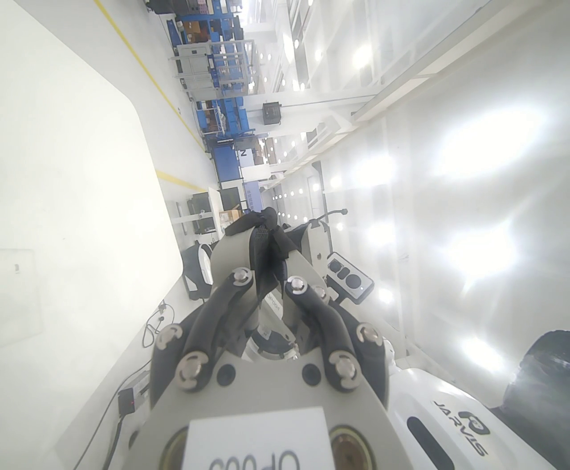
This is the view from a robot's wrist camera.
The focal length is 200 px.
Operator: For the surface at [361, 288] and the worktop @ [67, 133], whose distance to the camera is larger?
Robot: The worktop @ [67, 133].
